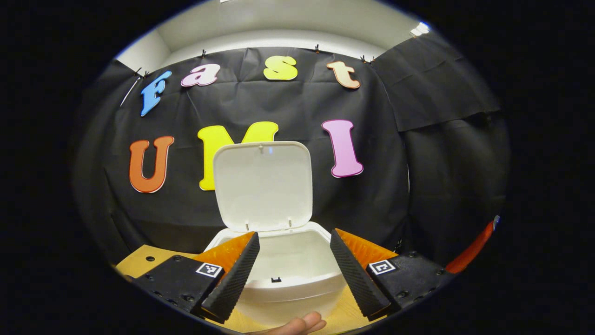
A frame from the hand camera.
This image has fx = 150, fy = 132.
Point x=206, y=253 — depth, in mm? 85 millimetres
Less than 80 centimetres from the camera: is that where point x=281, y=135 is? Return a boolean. True
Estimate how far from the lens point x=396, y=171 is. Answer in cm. 60.5 centimetres
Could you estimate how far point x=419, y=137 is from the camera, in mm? 575 millimetres
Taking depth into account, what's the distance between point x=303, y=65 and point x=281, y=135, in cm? 53.2 centimetres
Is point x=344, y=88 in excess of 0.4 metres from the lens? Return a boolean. True
